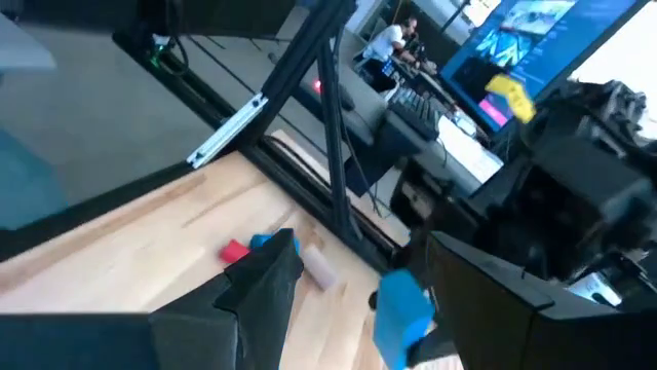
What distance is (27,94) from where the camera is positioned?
140.8 cm

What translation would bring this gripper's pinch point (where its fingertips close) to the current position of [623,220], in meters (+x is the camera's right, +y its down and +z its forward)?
(0.131, -0.002, 0.052)

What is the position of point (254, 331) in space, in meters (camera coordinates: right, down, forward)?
(-0.016, 0.029, 0.067)

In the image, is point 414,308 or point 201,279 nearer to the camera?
point 414,308

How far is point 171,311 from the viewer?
57 mm

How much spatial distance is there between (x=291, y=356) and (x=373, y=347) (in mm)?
136

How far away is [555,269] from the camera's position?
0.622ft

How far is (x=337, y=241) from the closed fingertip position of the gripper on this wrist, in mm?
467

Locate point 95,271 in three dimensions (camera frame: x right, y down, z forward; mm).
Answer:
(-213, 77, 293)

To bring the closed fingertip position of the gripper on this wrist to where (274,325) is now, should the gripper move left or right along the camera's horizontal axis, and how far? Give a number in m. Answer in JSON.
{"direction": "left", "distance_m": 0.025}

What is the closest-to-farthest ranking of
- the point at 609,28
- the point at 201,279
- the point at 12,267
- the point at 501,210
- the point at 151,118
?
the point at 501,210
the point at 12,267
the point at 201,279
the point at 609,28
the point at 151,118

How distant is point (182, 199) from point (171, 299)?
0.137m

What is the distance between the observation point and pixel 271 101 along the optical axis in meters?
0.520

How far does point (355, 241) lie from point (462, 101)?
0.657 meters

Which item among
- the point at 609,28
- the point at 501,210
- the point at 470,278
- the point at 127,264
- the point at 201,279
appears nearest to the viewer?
the point at 470,278

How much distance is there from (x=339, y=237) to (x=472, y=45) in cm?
94.1

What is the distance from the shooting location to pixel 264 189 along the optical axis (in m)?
0.539

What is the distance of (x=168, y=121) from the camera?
6.204 feet

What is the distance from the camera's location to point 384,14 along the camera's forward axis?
404.6cm

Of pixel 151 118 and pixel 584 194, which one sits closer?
pixel 584 194

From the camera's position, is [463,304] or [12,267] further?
[12,267]

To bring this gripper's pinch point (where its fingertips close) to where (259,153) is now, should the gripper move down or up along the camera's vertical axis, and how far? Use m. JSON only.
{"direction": "up", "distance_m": 0.074}

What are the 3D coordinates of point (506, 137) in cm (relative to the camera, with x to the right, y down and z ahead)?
(41.0, -11.6, 79.2)

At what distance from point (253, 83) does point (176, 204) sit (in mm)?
2774

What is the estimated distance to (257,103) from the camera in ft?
1.692

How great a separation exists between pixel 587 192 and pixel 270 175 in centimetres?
47.2

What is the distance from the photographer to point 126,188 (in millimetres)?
372
